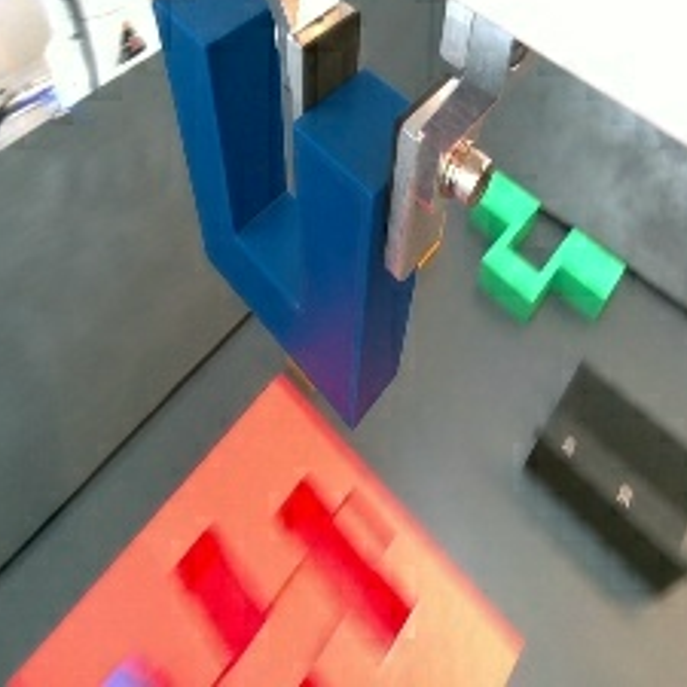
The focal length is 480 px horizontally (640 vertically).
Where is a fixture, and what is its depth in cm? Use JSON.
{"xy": [624, 471], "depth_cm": 41.1}
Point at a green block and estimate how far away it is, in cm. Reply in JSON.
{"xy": [590, 264], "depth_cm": 49.4}
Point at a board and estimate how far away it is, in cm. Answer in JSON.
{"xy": [242, 465], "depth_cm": 36.5}
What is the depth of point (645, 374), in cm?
46.5
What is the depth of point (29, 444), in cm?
38.6
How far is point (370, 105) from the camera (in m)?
0.144
